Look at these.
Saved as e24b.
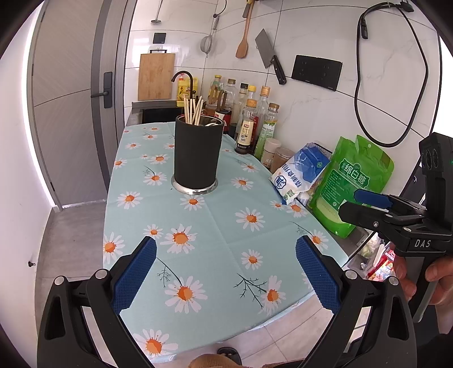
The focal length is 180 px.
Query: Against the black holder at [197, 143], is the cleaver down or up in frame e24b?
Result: up
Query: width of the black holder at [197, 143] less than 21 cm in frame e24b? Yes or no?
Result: yes
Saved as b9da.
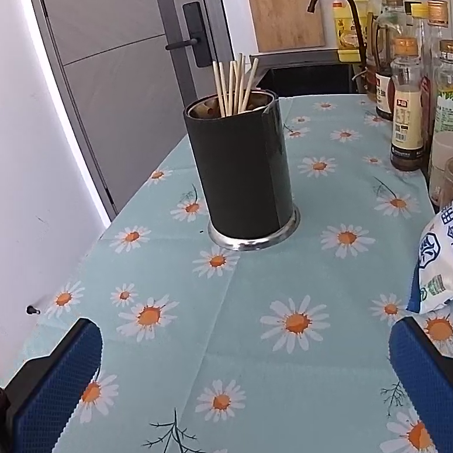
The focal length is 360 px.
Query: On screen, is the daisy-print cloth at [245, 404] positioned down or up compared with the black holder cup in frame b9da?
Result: down
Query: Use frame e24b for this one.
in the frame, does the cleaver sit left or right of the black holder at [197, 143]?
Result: right
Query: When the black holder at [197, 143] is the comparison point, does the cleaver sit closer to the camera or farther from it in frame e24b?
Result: farther
